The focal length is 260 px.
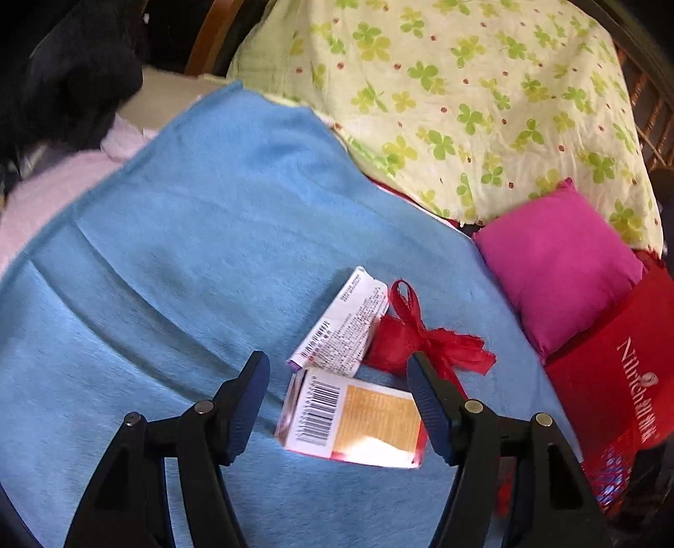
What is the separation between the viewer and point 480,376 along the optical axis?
249 mm

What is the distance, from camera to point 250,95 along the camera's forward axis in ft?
1.101

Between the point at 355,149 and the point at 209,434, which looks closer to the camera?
the point at 209,434

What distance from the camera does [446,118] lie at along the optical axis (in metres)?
0.604

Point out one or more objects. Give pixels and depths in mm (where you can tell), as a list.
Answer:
- clover-print quilt (463, 105): 577 mm
- pink cushion (560, 261)
- red mesh bag (610, 400)
- red ribbon scrap (421, 337): 204 mm
- barcode (319, 413): 120 mm

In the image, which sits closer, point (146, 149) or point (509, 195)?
point (146, 149)

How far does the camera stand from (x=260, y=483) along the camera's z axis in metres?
0.114

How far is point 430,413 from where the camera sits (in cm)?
8.2

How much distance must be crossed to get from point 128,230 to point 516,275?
0.614 metres

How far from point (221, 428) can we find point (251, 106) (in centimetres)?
43.5

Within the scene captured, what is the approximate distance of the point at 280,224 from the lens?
0.887 ft

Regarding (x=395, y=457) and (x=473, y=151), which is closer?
(x=395, y=457)

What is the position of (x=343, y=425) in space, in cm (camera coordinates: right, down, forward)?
(0.3, 6.8, 11.8)

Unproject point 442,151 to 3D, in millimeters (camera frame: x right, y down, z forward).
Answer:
(307, -402, 629)

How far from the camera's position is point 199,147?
0.279m

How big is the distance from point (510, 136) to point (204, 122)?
0.821m

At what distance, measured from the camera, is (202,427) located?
6.2 cm

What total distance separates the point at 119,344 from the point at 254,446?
10.7 cm
